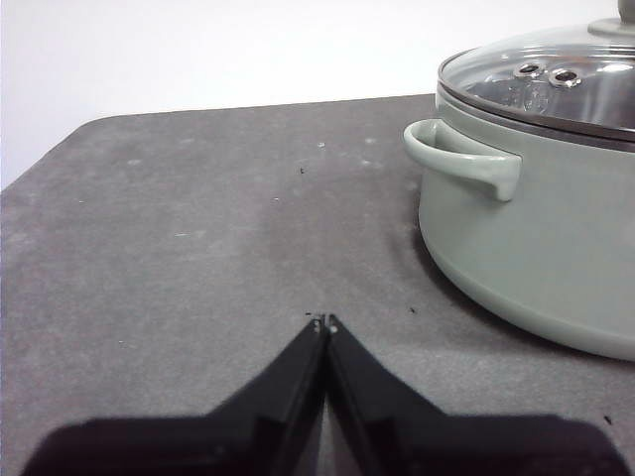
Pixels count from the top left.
camera distance difference the surface at (489,328) vs the surface at (621,414): 57 mm
camera distance difference the surface at (22,177) vs the surface at (582,334): 306 mm
camera distance difference the surface at (79,90) vs the surface at (417,175): 231 mm
depth at the surface at (128,140): 645 mm
